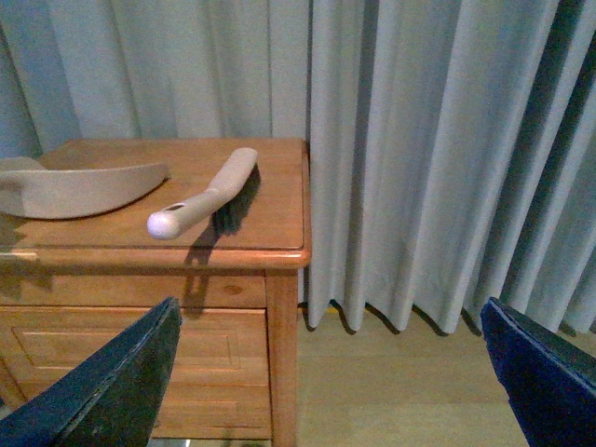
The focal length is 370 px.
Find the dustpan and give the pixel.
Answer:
[74, 192]

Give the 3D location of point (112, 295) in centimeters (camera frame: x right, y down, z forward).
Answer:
(-22.6, 8.2, 44.7)

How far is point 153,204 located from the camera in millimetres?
491

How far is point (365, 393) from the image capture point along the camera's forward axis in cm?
79.7

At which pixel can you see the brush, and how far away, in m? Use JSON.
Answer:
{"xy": [201, 200], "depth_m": 0.363}

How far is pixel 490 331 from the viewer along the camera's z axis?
0.319ft

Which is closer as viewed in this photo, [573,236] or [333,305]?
[573,236]

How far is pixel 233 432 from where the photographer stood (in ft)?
2.017

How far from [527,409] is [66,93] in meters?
0.846

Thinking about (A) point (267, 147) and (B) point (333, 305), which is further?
(B) point (333, 305)

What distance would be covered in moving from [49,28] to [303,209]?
56.7 centimetres

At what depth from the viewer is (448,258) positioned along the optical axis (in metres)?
0.875

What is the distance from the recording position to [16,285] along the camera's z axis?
443 millimetres

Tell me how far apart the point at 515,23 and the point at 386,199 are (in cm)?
39.1

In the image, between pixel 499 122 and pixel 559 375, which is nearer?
pixel 559 375

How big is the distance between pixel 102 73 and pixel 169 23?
155 mm

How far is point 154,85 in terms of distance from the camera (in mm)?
710

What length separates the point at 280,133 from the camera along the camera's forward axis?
0.740 metres

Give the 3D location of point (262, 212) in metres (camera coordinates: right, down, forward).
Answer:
(-0.046, -0.019, 0.477)
